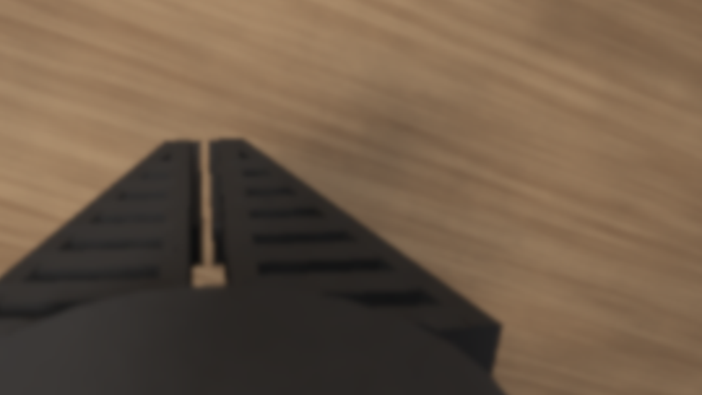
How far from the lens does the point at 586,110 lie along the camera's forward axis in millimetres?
269

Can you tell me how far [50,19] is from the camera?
21.2 cm

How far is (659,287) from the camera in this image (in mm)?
327

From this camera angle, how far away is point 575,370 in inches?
13.79

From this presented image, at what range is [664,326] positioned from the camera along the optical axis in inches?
13.45

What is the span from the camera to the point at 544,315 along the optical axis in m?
0.33
